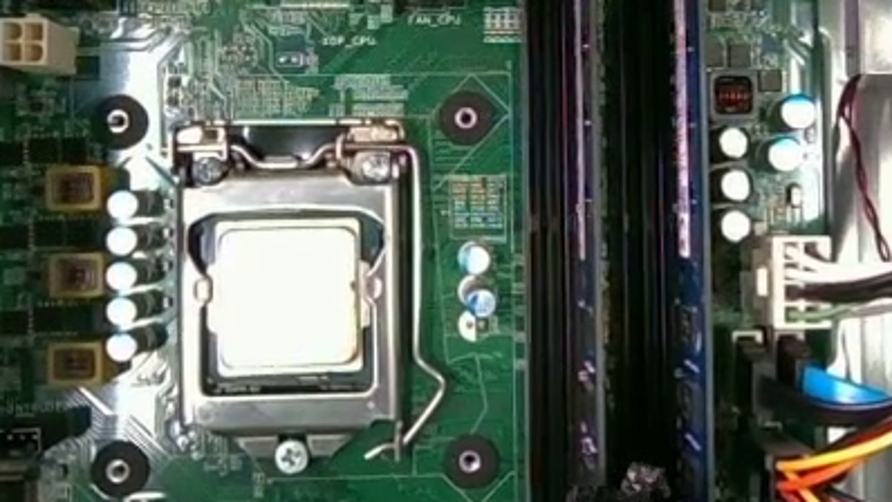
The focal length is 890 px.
1. Let me know whether the CPU socket near 299,214 exceeds 0.088 m in width. Yes or no?
No
2. Estimate the distance between the camera and the square silver processor socket near 287,310. Round it. Tell me briefly.
0.19 m, roughly.
3. Camera-to-CPU socket near 299,214 range? Round it. Tell me briefly.
Somewhere near 0.19 m.
4. From this photo, how wide is the square silver processor socket near 287,310? Round it. Tell me briefly.
It's about 0.03 m across.
